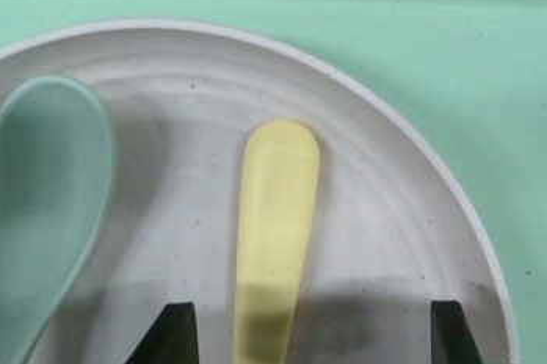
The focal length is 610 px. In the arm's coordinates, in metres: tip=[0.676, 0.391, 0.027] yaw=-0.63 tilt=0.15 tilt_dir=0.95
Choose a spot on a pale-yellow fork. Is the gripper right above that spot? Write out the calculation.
Pale-yellow fork: pixel (276, 229)
Spot straight below the gripper: (317, 304)
Error right in the picture ≈ -0.011 m
Error up in the picture ≈ 0.024 m
Picture right, in the arm's axes = (cos(yaw), sin(yaw)) = (cos(-0.63), sin(-0.63)) = (0.808, -0.589)
Picture up, in the arm's axes = (-sin(yaw), cos(yaw)) = (0.589, 0.808)
Move = error right × picture right + error up × picture up = -0.011 × (0.808, -0.589) + 0.024 × (0.589, 0.808) = (0.005, 0.026) m
Goal = tip + move = (0.676, 0.391) + (0.005, 0.026) = (0.681, 0.417) m
Length of the move = √(0.005² + 0.026²) = 0.026 m
Lined up (within 0.02 m)? 0.026 ≥ 0.02, so no
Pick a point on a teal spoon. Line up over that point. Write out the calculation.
Teal spoon: pixel (39, 198)
Spot straight below the gripper: (317, 304)
Error right in the picture ≈ -0.075 m
Error up in the picture ≈ 0.035 m
Picture right, in the arm's axes = (cos(yaw), sin(yaw)) = (cos(-0.63), sin(-0.63)) = (0.808, -0.589)
Picture up, in the arm's axes = (-sin(yaw), cos(yaw)) = (0.589, 0.808)
Move = error right × picture right + error up × picture up = -0.075 × (0.808, -0.589) + 0.035 × (0.589, 0.808) = (-0.040, 0.072) m
Goal = tip + move = (0.676, 0.391) + (-0.040, 0.072) = (0.636, 0.463) m
Length of the move = √((-0.040)² + 0.072²) = 0.082 m
Lined up already (within 0.02 m)? 0.082 ≥ 0.02, so no
